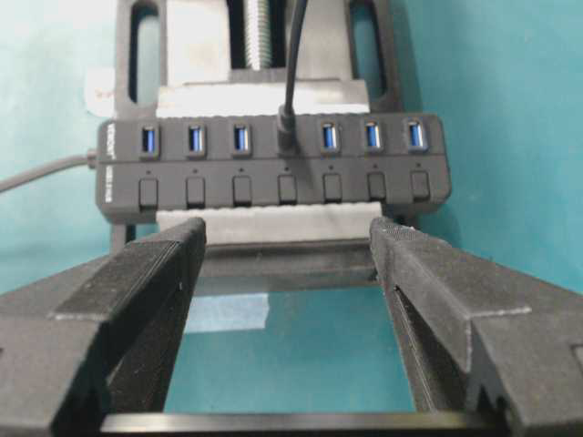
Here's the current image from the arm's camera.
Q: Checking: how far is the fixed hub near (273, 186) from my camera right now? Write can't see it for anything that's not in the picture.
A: Around 27.2cm.
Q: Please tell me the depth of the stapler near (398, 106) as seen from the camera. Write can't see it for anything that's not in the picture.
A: can't see it
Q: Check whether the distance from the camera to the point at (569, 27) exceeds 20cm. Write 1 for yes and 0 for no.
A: 1
